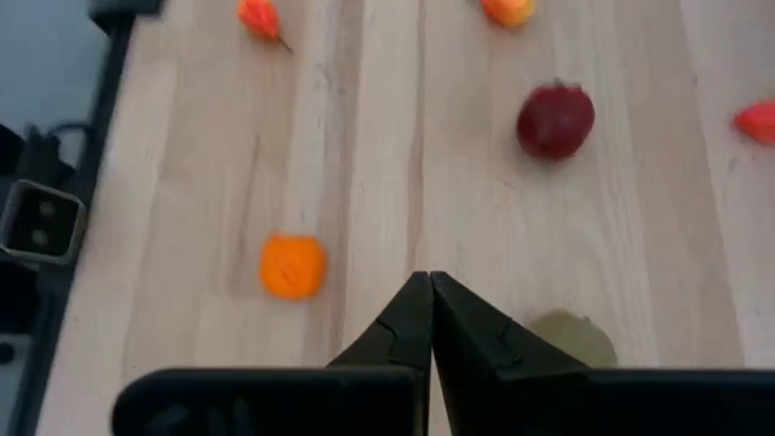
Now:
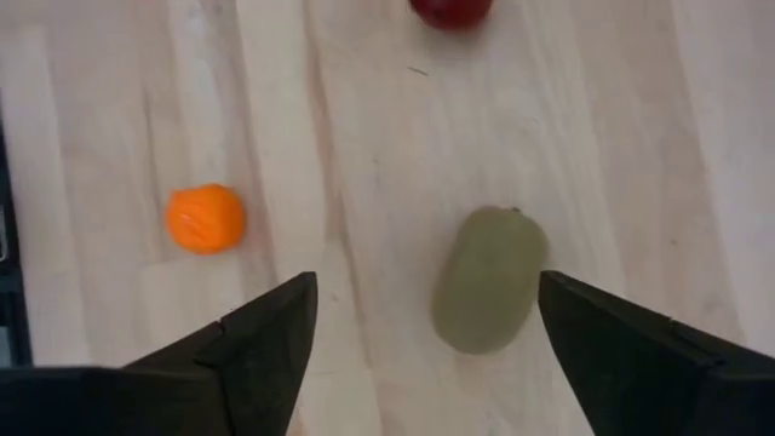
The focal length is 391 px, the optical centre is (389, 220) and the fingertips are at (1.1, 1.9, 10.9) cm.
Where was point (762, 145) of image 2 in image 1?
out of view
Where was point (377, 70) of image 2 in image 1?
[470, 174]
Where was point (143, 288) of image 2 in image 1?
[200, 318]
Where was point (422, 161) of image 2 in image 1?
[498, 257]
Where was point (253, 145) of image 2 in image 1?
[348, 209]
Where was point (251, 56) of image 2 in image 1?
[363, 134]
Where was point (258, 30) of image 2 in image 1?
[374, 116]
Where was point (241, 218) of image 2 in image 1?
[322, 272]
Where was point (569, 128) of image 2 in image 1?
[626, 258]
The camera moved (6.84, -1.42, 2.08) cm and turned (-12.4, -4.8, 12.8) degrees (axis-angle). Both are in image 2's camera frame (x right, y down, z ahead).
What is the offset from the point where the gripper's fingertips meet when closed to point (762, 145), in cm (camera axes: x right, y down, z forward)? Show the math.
In image 1: out of view, so can't triangulate
Depth ≈ 18.6 cm
Right of the camera ≈ 18.0 cm
Down from the camera ≈ -3.6 cm
Offset = (right, down, depth) − fingertips = (18.0, -3.6, 18.6) − (1.1, 1.9, 10.9) = (16.9, -5.5, 7.7) cm
Between the fingers? no
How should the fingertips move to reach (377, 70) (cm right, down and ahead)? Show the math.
In image 1: (470, 174)
Lens distortion: small
Corrected for the turn = (470, 174) rotated by (12.4, 4.8, -12.8) degrees = (487, 61)
Shift in x = 487 − 377 = 110 px
Pixels from centre = 487 − 389 = 98 px
Depth = (focal length × move right − pixels from centre × move ahead) ÷ shift = (391 × 6.84 − 98 × 2.08) ÷ 110 = (2674.44 − 203.84) ÷ 110 = 2470.6 ÷ 110 = 22.5 cm
Right of the camera = (x − centre x) × depth ÷ focal length = (377 − 389) × 22.5 ÷ 391 = -0.7 cm
Down from the camera = (y − centre y) × depth ÷ focal length = (70 − 220) × 22.5 ÷ 391 = -8.6 cm
Offset = (right, down, depth) − fingertips = (-0.7, -8.6, 22.5) − (1.1, 1.9, 10.9) = (-1.8, -10.5, 11.6) cm
Between the fingers? no
